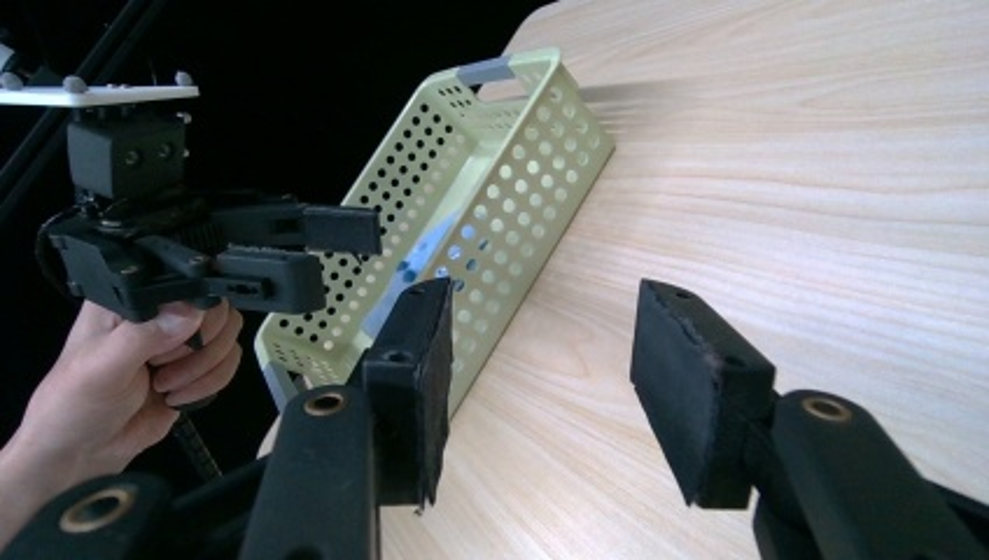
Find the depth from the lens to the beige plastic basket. 33 centimeters
